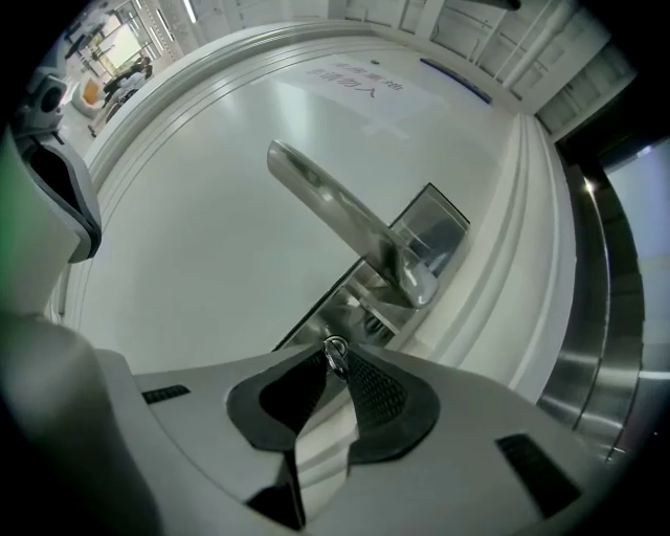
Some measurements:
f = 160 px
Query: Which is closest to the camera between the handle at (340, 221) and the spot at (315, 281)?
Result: handle at (340, 221)
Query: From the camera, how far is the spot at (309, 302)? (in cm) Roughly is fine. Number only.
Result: 14
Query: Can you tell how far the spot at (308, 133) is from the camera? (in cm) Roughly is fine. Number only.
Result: 17
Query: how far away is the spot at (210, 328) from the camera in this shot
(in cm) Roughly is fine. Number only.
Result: 13
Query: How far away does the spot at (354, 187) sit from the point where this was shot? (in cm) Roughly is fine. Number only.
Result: 16
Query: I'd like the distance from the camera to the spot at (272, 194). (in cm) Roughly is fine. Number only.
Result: 15
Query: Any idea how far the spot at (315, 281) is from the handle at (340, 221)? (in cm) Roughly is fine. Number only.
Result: 7
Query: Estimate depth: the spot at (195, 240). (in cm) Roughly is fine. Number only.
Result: 14
